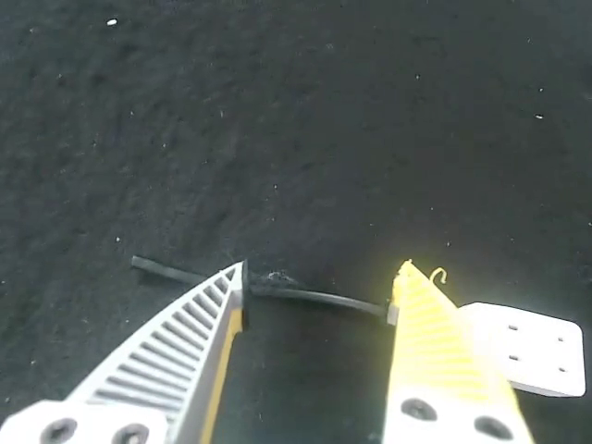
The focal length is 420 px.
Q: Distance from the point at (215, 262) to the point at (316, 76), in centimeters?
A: Roughly 12cm.
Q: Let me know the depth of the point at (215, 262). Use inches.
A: Maybe 7in.
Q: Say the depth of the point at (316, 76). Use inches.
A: Approximately 9in.
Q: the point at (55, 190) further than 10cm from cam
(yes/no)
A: Yes
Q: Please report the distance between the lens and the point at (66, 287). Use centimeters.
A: Its depth is about 17cm.
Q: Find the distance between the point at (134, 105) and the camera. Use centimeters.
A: 21cm or so.
